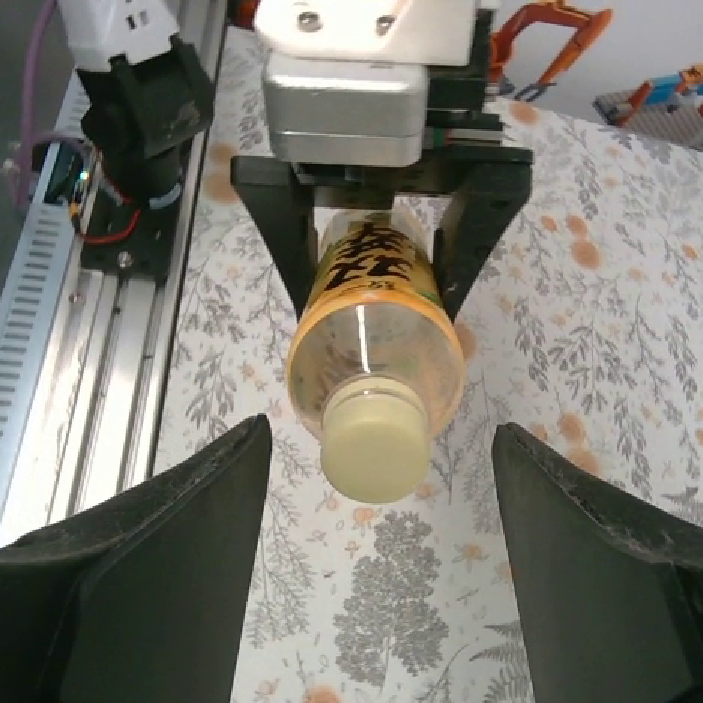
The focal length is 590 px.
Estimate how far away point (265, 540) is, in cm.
44.7
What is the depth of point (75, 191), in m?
0.520
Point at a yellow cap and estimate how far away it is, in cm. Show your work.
Pixel: (376, 443)
Opposite edges: (375, 377), (375, 502)
Apparent span = 502 - 377 = 125 px
Physical span ≈ 3.4 cm
Distance = focal length × physical span / apparent span = 590 × 3.4 / 125 = 16.0 cm
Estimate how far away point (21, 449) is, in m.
0.423
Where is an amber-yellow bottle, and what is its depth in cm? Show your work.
Pixel: (376, 361)
Opposite edges: (288, 381), (453, 329)
Apparent span = √((453 - 288)² + (381 - 329)²) = 173 px
Physical span ≈ 5.7 cm
Distance = focal length × physical span / apparent span = 590 × 5.7 / 173 = 19.4 cm
